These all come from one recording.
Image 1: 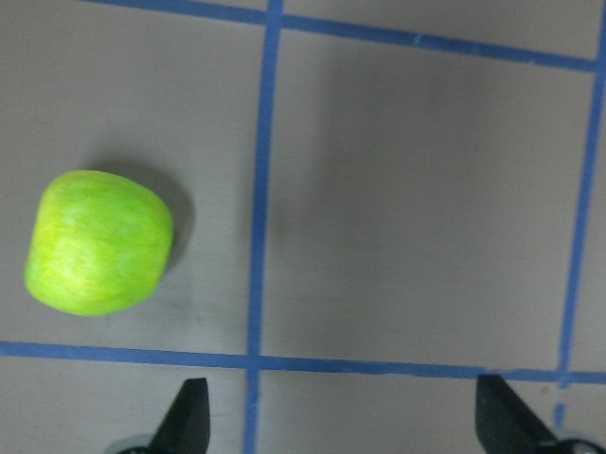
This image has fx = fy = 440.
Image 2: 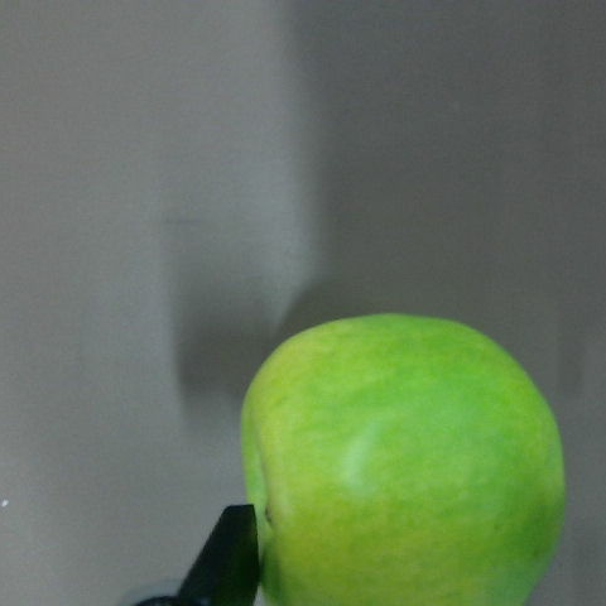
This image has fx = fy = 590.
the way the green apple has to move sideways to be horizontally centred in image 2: left.
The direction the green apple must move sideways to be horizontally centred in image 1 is right.
